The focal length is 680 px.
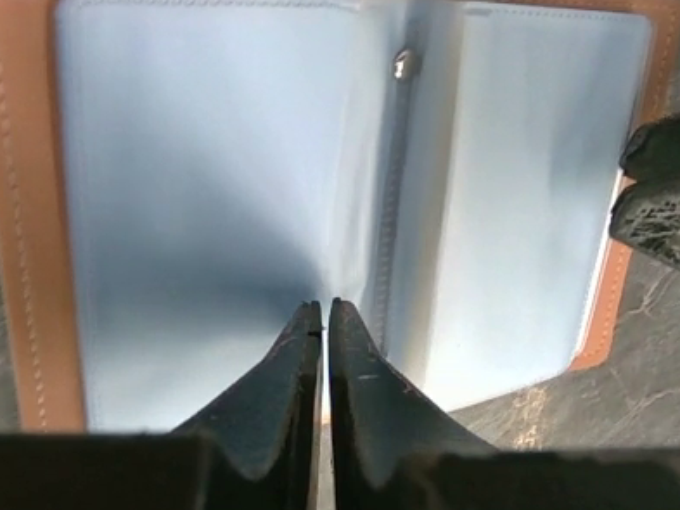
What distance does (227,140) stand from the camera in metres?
0.12

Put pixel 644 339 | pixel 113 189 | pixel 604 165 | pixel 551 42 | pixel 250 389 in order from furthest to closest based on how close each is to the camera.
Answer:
pixel 644 339, pixel 604 165, pixel 551 42, pixel 113 189, pixel 250 389

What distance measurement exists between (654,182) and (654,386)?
126 millimetres

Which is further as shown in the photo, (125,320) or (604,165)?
(604,165)

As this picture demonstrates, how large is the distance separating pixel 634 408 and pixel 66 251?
0.20 m

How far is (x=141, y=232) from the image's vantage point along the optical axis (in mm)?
126

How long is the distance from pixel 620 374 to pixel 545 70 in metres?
0.12

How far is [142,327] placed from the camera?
13.5cm

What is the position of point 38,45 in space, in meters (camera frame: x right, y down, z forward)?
(-0.049, -0.034, 0.108)

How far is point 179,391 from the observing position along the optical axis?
0.14 meters

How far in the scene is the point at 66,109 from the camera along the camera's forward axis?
0.11m

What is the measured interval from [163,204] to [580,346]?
137mm

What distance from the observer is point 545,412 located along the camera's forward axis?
0.713 ft

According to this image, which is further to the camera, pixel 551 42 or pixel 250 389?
pixel 551 42

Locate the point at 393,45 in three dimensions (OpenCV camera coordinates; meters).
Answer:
(0.011, -0.042, 0.133)

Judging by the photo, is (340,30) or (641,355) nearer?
(340,30)

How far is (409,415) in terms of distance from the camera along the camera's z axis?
0.09 metres

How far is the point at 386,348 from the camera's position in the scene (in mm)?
166

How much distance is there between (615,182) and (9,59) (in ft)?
0.47

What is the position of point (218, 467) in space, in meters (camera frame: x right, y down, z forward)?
(-0.007, 0.012, 0.037)

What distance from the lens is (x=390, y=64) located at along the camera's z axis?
134mm

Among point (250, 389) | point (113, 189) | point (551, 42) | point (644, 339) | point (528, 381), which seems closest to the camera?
point (250, 389)

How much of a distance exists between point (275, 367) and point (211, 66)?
0.05m
